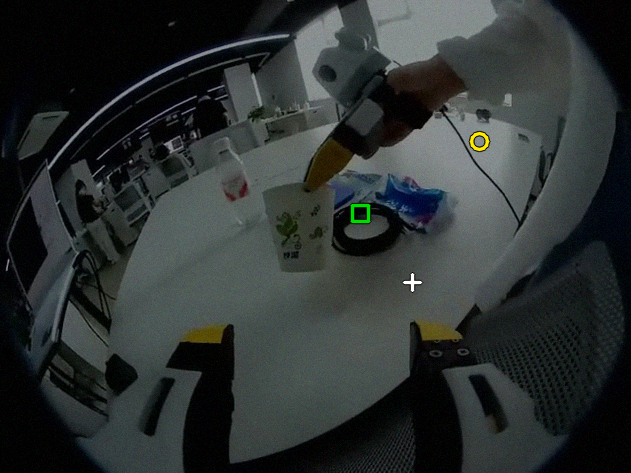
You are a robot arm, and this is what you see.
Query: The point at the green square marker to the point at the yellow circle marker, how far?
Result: 714 millimetres.
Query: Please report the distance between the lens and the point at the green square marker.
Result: 335 millimetres.
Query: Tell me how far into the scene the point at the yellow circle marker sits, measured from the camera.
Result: 593 millimetres.
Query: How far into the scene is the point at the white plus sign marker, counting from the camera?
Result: 221 millimetres.
